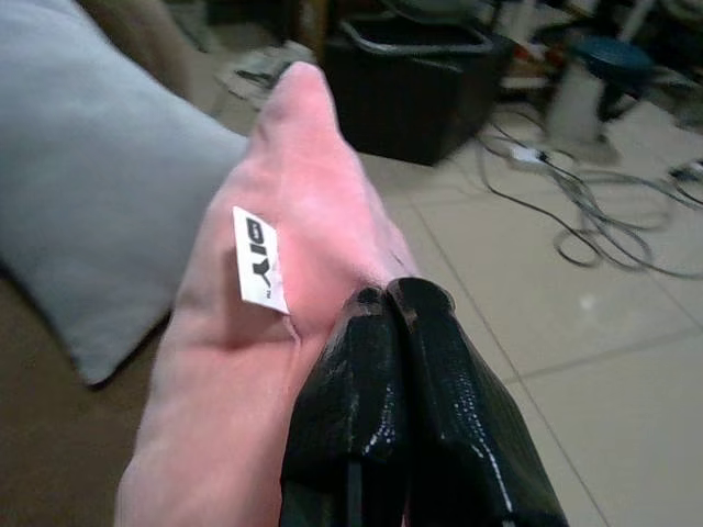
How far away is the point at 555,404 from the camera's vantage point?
0.892m

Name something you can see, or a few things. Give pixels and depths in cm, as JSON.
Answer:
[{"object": "small white tag", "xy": [259, 259], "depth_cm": 12.6}]

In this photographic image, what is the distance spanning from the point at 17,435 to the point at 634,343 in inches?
44.30

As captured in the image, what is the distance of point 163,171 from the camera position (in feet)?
1.151

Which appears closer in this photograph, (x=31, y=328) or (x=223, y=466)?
(x=223, y=466)

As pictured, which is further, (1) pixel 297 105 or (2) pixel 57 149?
(2) pixel 57 149

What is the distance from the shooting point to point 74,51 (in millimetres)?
401

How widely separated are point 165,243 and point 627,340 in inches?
41.22

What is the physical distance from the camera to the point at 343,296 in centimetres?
11.5

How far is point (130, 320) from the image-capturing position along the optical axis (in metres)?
0.328

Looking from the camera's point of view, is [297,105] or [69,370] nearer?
[297,105]

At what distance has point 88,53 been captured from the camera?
0.408 metres

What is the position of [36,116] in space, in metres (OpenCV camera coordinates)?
(-0.239, -0.111, 0.339)

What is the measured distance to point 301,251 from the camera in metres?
0.127

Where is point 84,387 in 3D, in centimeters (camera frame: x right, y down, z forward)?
(-20.9, 9.6, 34.8)

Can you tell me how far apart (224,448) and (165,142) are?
0.326m

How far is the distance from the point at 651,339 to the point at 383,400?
1202 millimetres

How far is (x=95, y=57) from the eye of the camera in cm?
40.8
